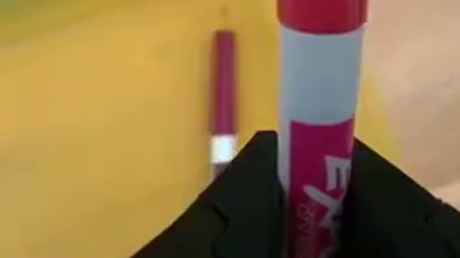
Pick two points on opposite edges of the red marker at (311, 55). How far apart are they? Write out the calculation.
Real size ≈ 1.1 cm
Edges: (280, 54), (360, 57)
Size in pixels = √((360 - 280)² + (57 - 54)²) = 80 px
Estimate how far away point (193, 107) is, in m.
0.246
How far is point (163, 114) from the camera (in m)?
0.243
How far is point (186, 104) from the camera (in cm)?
24.5
